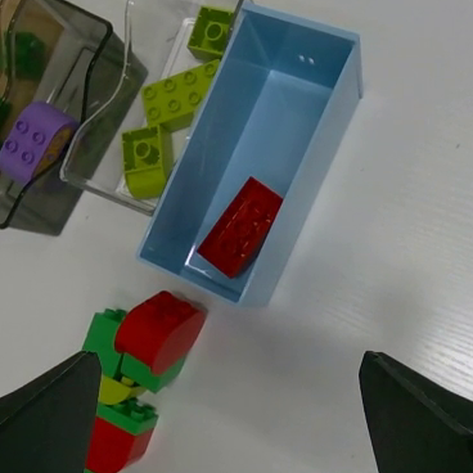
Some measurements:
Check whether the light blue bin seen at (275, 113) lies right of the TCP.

Yes

